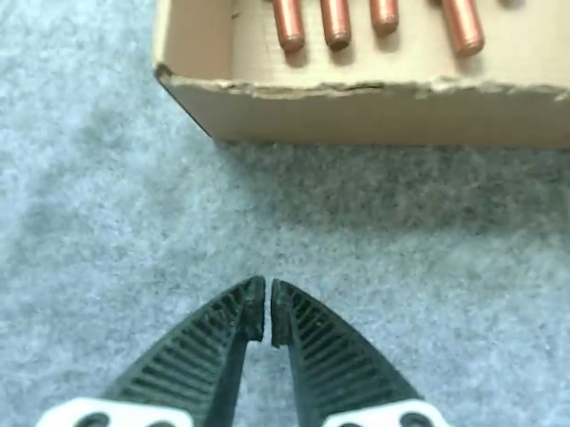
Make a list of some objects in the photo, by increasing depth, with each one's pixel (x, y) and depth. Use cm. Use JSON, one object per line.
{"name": "copper cylinder", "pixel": [468, 38], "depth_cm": 13.6}
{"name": "copper cylinder", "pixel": [337, 28], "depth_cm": 14.2}
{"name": "copper cylinder", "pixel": [290, 31], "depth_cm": 14.3}
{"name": "cardboard box", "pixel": [223, 61], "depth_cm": 14.4}

